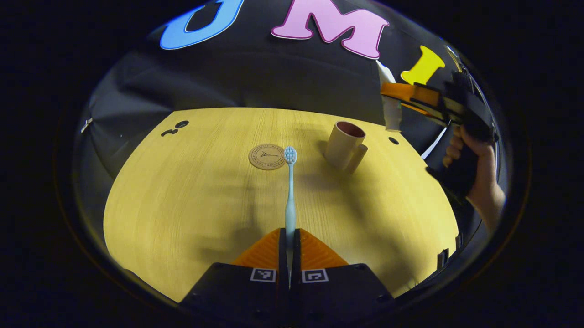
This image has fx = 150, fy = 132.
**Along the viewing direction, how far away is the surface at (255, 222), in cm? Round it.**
22

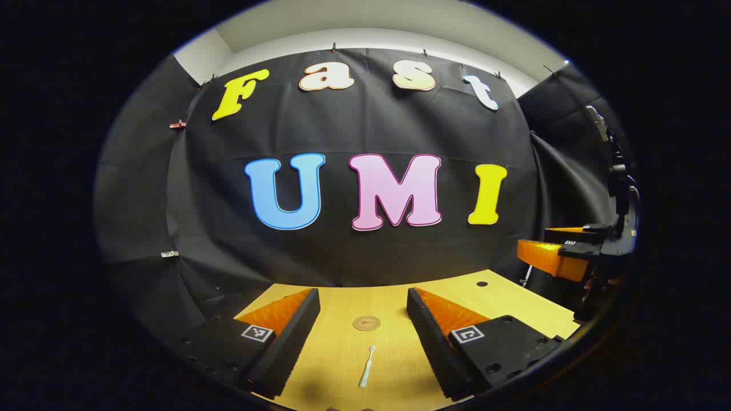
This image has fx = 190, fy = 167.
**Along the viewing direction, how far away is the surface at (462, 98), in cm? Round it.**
64

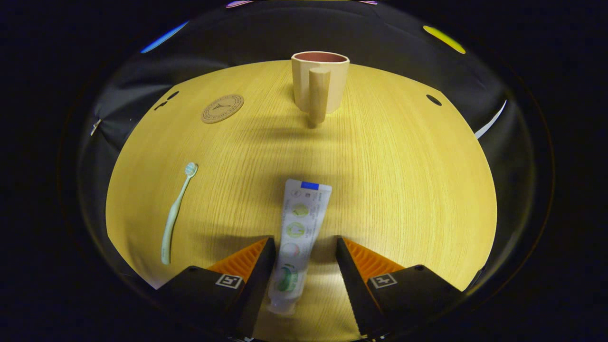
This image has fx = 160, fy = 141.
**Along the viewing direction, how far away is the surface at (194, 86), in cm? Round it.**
31

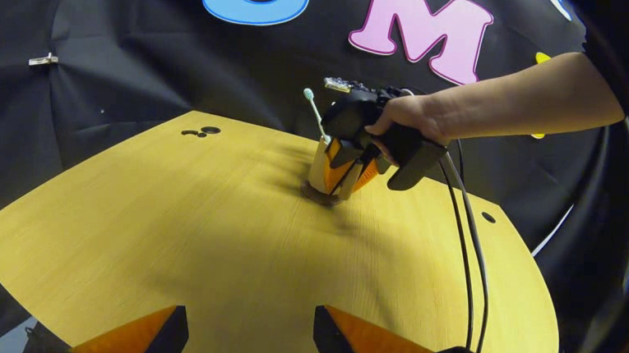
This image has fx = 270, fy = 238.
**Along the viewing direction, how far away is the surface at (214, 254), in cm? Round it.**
29

